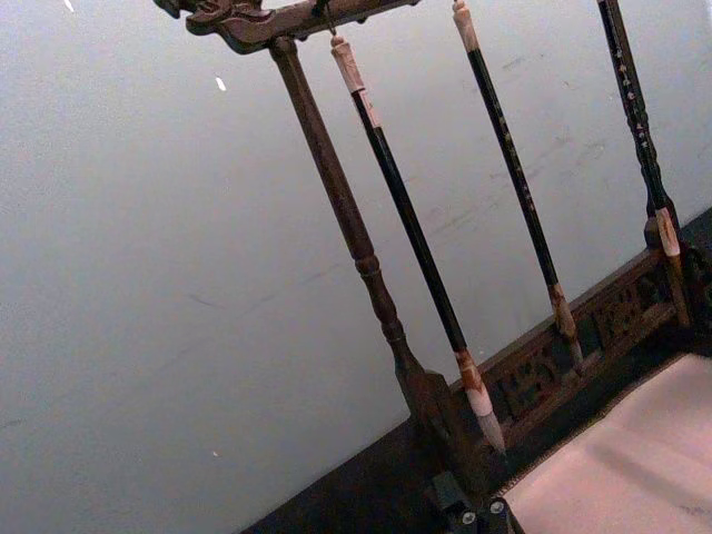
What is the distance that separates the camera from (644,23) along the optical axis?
18.89 inches

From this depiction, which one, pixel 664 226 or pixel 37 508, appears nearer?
pixel 664 226

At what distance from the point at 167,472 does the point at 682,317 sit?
42.2cm

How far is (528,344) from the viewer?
26.5 cm

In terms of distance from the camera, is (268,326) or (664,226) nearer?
(664,226)

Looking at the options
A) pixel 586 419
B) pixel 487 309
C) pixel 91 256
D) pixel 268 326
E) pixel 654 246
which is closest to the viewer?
pixel 586 419

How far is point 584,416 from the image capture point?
0.907 ft

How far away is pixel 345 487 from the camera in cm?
31.9

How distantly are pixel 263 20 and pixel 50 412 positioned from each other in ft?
1.099

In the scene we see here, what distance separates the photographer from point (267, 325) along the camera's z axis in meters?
0.388

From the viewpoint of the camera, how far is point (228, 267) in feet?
1.205

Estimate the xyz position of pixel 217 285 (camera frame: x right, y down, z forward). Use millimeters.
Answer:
(-117, 21, 367)

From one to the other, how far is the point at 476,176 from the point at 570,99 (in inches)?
5.52

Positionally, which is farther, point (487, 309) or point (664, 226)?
point (487, 309)

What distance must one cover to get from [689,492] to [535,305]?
0.940ft

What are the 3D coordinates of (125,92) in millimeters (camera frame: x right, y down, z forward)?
(-170, -123, 318)

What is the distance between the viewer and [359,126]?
0.387 m

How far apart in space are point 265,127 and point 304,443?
0.291 metres

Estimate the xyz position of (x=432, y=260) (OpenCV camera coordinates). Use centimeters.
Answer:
(4.0, 0.0, 23.4)

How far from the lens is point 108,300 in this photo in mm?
340

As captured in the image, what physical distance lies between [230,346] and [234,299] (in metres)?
0.042

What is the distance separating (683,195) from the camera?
0.546 m

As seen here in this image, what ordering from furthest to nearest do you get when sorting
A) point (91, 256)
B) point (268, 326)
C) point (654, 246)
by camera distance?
point (268, 326) > point (91, 256) > point (654, 246)
